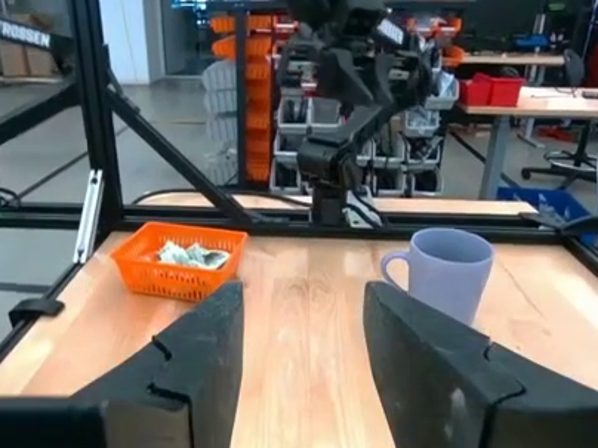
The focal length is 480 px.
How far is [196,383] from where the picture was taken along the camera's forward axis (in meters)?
0.061

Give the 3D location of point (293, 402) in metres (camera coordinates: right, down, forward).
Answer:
(-0.006, 0.169, 0.453)

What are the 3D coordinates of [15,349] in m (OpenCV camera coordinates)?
(-0.310, 0.138, 0.497)

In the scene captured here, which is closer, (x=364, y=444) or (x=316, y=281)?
(x=364, y=444)

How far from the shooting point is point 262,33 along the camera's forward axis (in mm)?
2515

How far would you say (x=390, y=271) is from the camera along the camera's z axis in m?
0.690

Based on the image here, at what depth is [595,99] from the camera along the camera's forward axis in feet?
7.811

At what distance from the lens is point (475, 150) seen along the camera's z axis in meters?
3.809

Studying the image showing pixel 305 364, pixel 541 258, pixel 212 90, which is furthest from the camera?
pixel 212 90

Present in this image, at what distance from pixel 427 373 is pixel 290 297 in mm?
544

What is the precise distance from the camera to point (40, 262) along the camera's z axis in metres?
2.320

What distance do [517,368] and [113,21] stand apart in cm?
586.2

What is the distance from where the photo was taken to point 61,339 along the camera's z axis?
0.519 meters

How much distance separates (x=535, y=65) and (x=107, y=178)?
3.732 metres

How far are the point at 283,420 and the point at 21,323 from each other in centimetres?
33.8

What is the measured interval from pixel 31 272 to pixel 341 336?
2.155m

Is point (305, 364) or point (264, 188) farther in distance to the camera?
point (264, 188)

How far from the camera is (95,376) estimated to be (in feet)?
1.540

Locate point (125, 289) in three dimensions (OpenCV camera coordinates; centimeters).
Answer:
(-23.1, 8.6, 61.7)

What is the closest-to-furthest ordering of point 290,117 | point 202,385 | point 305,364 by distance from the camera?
1. point 202,385
2. point 305,364
3. point 290,117

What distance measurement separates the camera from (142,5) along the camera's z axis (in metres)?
5.055

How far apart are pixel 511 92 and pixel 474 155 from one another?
5.572 feet

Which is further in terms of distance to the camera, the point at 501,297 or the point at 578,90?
the point at 578,90
